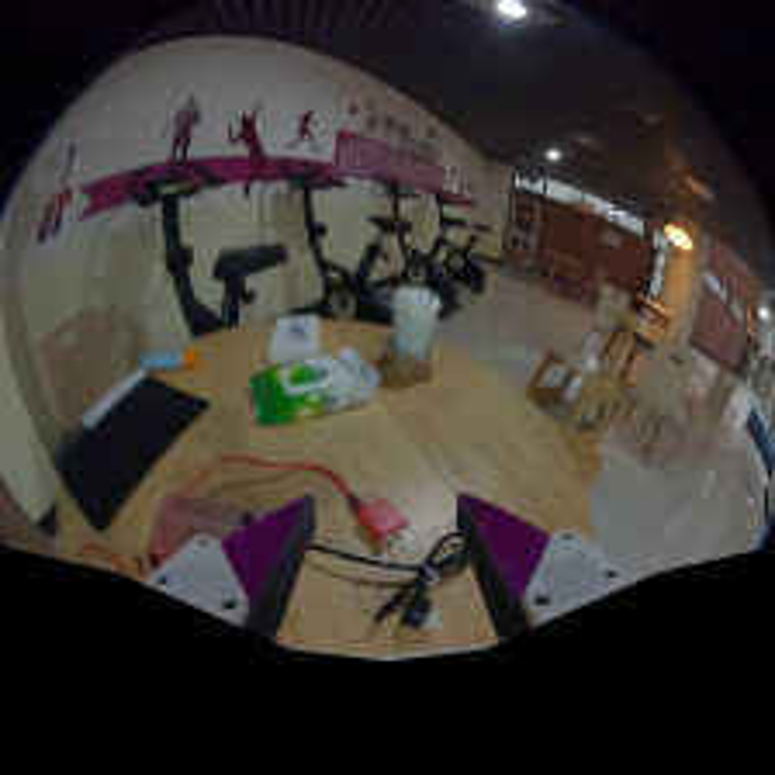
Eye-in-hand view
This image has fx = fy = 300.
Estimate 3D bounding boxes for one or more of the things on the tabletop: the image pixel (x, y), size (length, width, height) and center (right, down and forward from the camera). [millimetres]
black cable: [437, 562]; [150, 90, 40]; [11, 192, 244] mm
red power adapter: [378, 517]; [48, 39, 23]; [-8, 152, 314] mm

